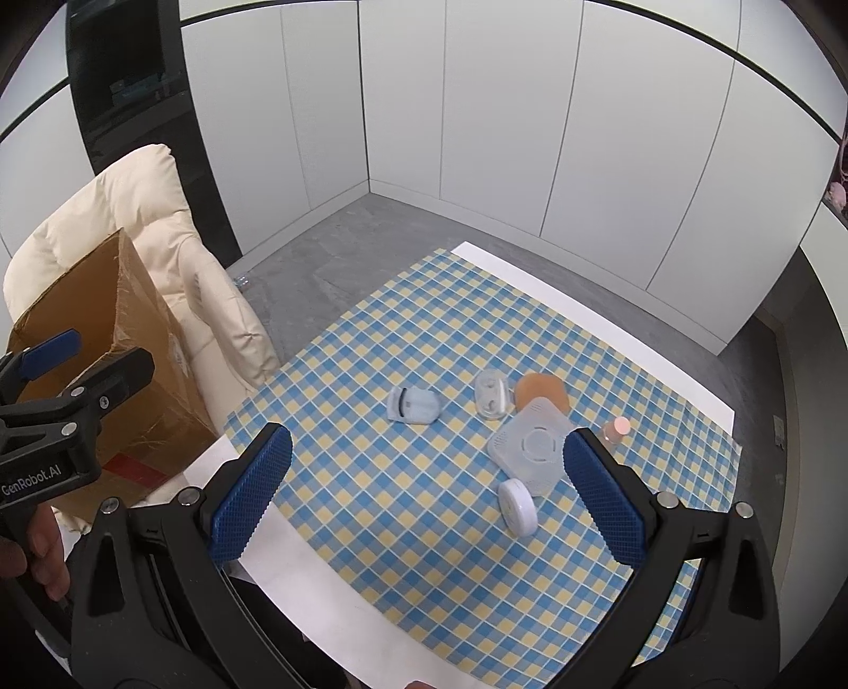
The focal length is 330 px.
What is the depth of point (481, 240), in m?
1.302
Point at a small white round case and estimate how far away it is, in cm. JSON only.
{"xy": [517, 506], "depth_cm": 23.4}
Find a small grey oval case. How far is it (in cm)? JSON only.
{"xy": [491, 395], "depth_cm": 34.8}
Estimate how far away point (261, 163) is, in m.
0.986
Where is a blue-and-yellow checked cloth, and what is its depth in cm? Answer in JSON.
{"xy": [424, 371], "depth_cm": 38.0}
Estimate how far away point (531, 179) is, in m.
1.044
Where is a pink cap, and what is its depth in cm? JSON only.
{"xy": [618, 428], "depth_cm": 26.9}
